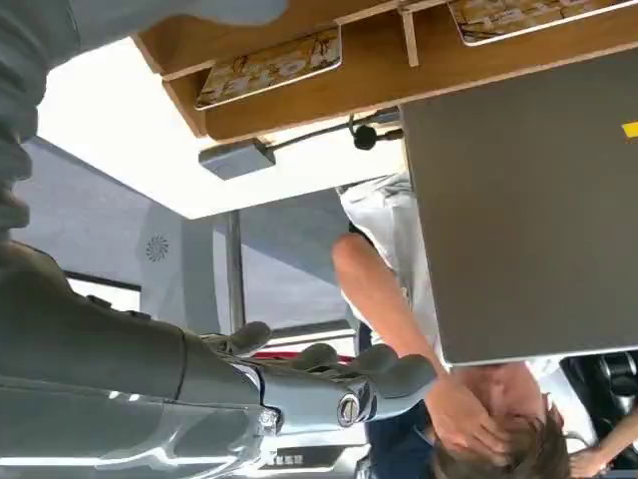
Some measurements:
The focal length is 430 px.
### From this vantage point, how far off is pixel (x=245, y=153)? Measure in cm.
Approx. 45.0 cm

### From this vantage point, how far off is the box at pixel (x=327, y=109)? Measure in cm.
Approx. 18.0 cm

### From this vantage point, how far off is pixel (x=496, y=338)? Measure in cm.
Approx. 24.0 cm

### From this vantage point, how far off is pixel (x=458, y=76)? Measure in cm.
Approx. 16.9 cm

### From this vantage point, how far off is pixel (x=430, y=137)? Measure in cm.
Approx. 31.9 cm

